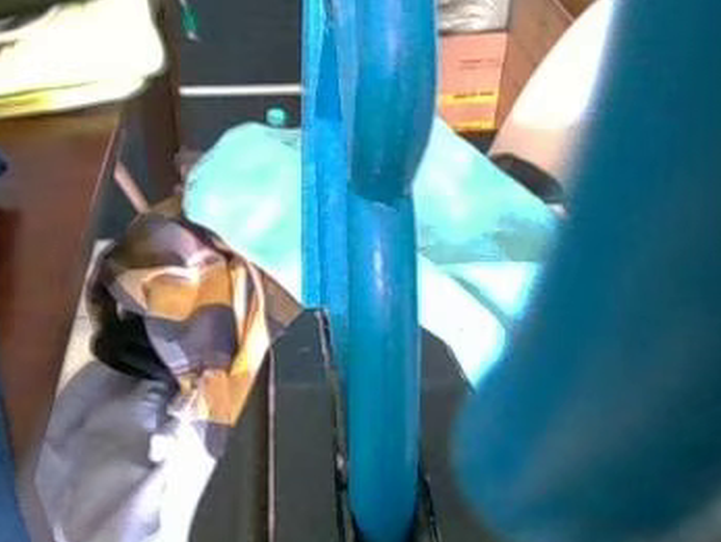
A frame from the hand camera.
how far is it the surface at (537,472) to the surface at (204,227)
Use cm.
53.8 centimeters.
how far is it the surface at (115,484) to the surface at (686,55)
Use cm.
62.5 centimeters.
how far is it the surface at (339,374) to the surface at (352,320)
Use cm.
1.4 centimeters.
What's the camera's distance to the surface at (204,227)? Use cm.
58.9 centimeters.
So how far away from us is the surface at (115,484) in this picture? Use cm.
61.1 centimeters.
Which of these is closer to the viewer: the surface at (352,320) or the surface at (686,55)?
The surface at (686,55).
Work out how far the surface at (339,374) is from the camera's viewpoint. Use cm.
8.3 centimeters.
